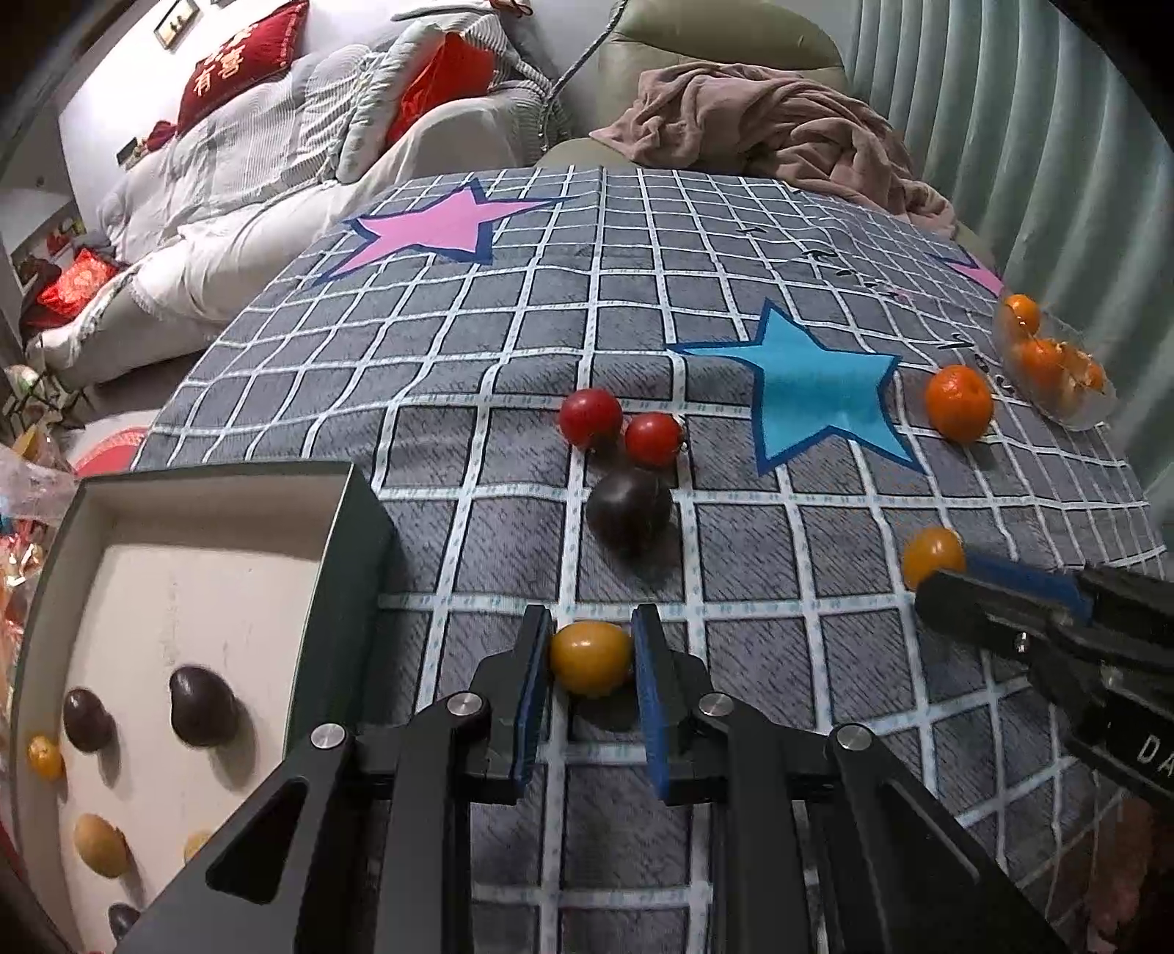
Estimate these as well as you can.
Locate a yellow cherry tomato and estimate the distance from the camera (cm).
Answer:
591,657, 10.8 cm
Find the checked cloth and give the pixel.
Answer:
734,514
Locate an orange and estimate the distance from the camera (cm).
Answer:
958,402, 15.7 cm
